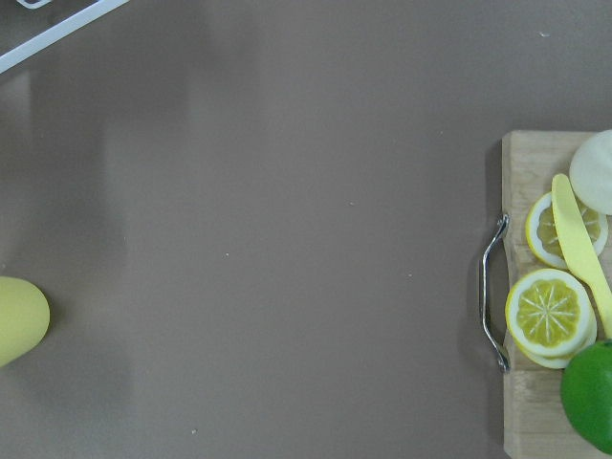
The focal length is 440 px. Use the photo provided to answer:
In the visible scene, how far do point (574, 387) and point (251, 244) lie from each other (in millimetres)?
240

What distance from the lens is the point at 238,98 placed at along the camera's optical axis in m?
0.344

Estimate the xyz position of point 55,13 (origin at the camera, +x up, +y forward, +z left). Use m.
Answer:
(0.171, 0.345, 0.196)

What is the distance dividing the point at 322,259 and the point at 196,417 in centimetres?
15.0

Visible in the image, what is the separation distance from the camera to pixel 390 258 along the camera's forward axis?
1.104ft

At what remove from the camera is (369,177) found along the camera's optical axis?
1.116 ft

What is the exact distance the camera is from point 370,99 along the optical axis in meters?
0.344

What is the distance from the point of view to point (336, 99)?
1.128 feet

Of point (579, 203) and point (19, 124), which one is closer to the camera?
point (579, 203)

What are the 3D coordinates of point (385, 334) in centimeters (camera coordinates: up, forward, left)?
(-7.6, 33.3, -5.9)

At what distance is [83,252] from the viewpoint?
33.6cm

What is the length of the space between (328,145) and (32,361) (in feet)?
0.905

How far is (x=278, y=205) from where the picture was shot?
1.112 feet

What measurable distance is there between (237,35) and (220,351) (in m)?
0.243

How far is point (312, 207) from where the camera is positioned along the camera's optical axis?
0.339m

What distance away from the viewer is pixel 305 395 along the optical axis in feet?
1.084

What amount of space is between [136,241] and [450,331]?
9.70 inches

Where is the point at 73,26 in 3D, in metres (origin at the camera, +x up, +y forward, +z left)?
(0.160, 0.344, 0.181)

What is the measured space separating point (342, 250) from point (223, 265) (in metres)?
0.091
